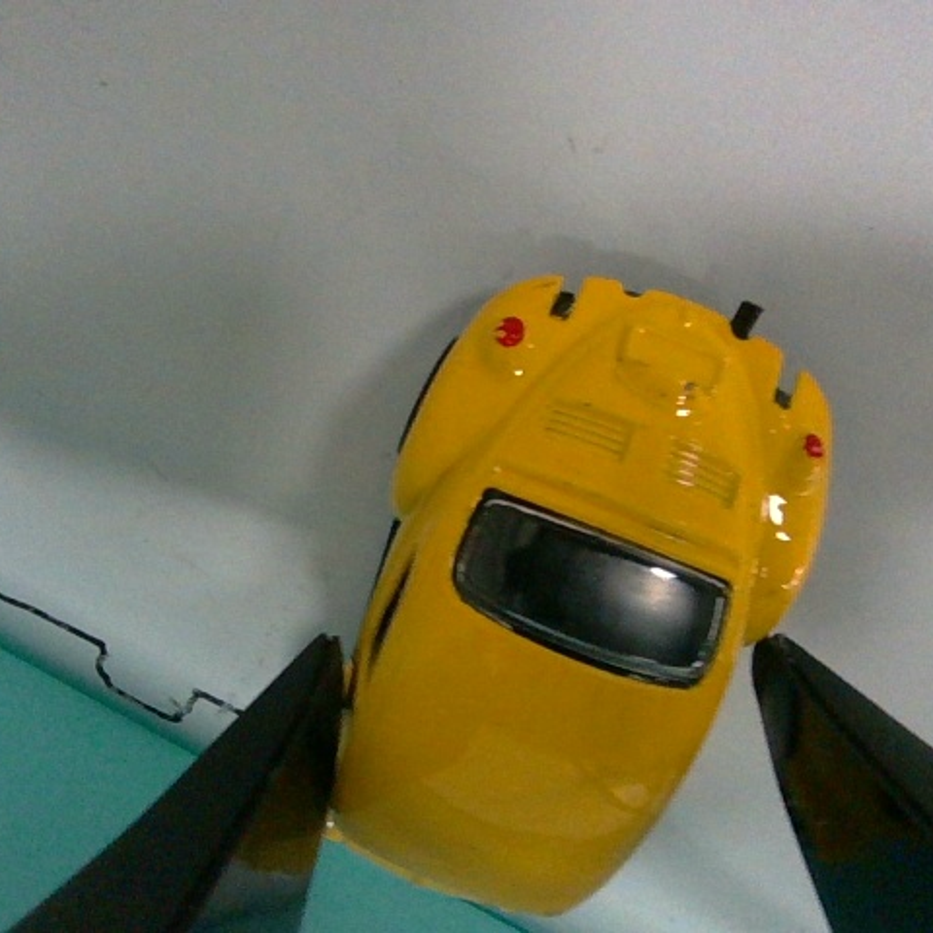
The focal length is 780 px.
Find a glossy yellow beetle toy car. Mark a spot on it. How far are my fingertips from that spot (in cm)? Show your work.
Where the fingertips would meet: at (535, 641), depth ≈ 10.2 cm
Glossy yellow beetle toy car: at (593, 621), depth ≈ 7.4 cm
Ahead = object depth - fingertip depth = 7.4 - 10.2 = -2.8 cm
Right of the fingertips ≈ 0.3 cm
Down from the fingertips ≈ -0.8 cm
Straight-line distance = √(ahead² + right² + down²) = √((-2.8)² + 0.3² + (-0.8)²) = 2.9 cm
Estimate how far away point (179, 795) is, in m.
0.070
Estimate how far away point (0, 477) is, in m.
0.134
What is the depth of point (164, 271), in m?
0.106
